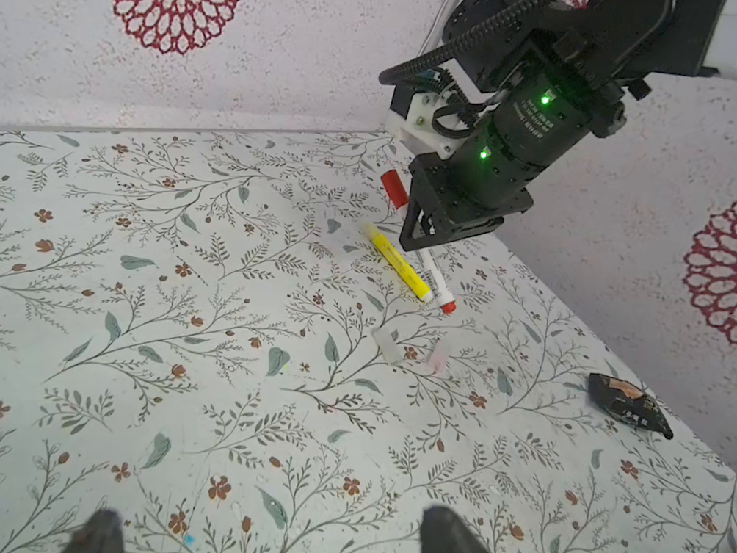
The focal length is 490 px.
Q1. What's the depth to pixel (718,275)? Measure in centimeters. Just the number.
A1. 66

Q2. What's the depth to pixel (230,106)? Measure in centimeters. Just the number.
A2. 70

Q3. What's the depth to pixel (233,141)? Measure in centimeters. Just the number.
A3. 66

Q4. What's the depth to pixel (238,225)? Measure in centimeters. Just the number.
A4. 54

